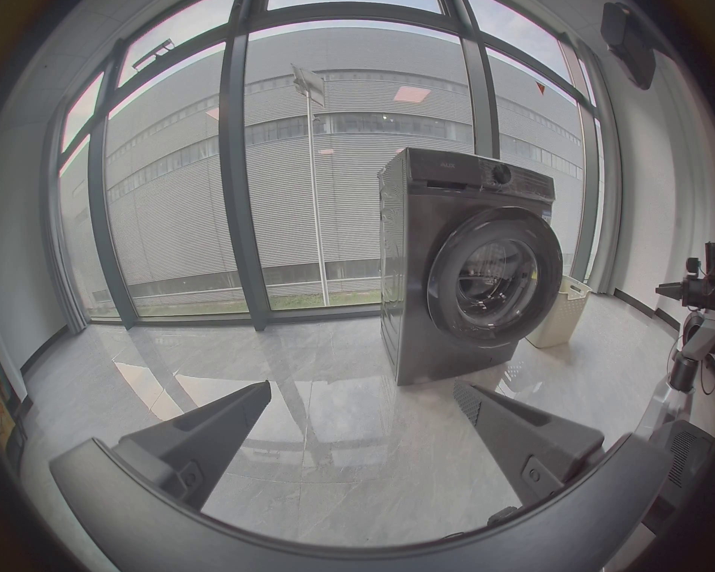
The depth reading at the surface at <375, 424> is 590 mm.
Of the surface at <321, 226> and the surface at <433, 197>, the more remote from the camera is the surface at <321, 226>.
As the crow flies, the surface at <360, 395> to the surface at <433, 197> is 728 mm.
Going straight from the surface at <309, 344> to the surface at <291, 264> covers 492 mm.
